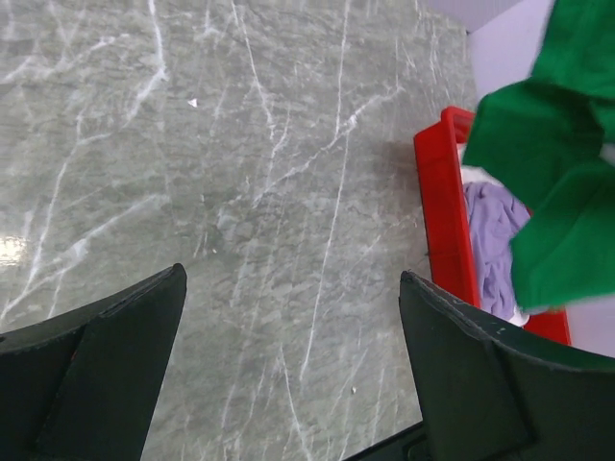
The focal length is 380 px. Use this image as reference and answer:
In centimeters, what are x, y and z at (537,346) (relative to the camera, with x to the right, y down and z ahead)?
(4.9, 2.4, 7.9)

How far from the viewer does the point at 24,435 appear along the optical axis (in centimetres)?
6.9

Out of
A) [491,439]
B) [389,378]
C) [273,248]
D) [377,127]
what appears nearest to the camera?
[491,439]

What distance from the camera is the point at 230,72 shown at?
430 mm

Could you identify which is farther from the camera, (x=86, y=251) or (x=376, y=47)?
(x=376, y=47)

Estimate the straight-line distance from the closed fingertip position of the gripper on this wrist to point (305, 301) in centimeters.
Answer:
29.9

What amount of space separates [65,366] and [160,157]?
32.3 cm

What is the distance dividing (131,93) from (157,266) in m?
0.169

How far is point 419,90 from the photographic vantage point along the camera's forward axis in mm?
646

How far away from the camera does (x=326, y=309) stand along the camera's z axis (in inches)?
18.04

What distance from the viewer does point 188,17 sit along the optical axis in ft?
1.345

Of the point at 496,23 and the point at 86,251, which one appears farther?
the point at 496,23

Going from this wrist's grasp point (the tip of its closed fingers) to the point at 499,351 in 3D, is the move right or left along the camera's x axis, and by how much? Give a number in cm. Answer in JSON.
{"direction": "right", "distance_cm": 4.5}

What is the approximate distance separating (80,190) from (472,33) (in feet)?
2.740

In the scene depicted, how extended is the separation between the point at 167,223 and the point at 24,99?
15.3 cm

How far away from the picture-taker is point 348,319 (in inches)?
18.70

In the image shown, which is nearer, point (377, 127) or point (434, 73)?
point (377, 127)

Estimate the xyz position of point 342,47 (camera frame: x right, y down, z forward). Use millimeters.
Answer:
(53, -271, 547)

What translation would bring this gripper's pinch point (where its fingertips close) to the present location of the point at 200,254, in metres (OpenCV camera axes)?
(-0.100, 0.004, 0.228)

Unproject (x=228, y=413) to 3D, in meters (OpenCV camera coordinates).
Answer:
(-0.077, 0.178, 0.369)

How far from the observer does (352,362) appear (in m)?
0.469

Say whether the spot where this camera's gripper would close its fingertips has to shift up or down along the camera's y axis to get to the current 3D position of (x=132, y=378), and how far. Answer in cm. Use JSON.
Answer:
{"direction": "down", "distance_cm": 2.4}

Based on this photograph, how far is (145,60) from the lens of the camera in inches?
14.74

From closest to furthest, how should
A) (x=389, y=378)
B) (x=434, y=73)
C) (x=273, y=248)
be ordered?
(x=273, y=248), (x=389, y=378), (x=434, y=73)

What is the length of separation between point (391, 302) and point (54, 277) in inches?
15.64

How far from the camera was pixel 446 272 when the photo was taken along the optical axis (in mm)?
557

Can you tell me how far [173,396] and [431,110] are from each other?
59.1cm
